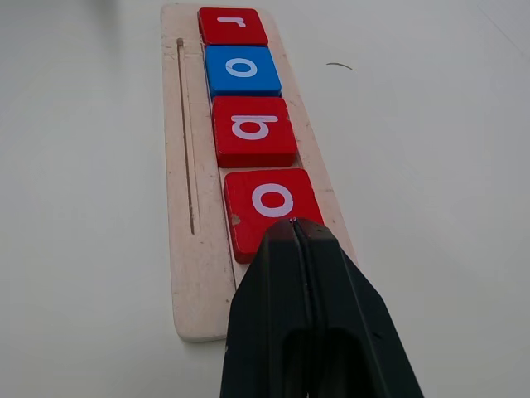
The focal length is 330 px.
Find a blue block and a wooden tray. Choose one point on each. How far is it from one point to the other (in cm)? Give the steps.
Blue block: at (238, 70), depth: about 13.3 cm
Wooden tray: at (207, 275), depth: about 9.6 cm
Offset in the image plane: about 7.5 cm
Depth offset = 13.3 - 9.6 = 3.7 cm
Straight-line distance = sqrt(offset in the image plane^2 + depth offset^2) = sqrt(7.5^2 + 3.7^2) = 8.4 cm
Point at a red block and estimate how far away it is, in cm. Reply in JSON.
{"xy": [260, 198], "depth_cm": 10.6}
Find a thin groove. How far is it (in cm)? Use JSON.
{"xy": [179, 41], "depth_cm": 14.7}
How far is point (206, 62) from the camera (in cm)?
13.6
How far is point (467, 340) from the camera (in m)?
0.103
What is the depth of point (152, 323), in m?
0.092
